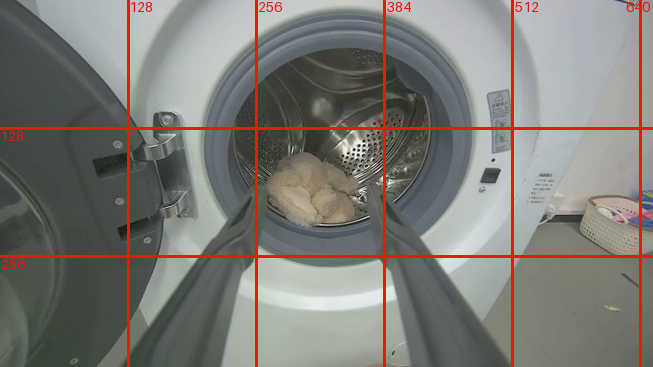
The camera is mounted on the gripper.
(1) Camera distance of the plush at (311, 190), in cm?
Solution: roughly 47.5 centimeters
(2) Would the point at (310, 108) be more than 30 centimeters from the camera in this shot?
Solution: yes
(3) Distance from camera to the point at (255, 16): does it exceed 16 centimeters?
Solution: yes
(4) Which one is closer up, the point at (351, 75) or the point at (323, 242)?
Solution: the point at (323, 242)
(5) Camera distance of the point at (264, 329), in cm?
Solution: roughly 43.2 centimeters
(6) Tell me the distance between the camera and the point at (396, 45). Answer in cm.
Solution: roughly 25.9 centimeters
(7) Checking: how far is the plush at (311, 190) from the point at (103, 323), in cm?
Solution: roughly 33.4 centimeters
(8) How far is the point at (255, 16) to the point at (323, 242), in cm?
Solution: roughly 33.2 centimeters
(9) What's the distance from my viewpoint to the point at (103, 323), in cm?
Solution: roughly 26.9 centimeters
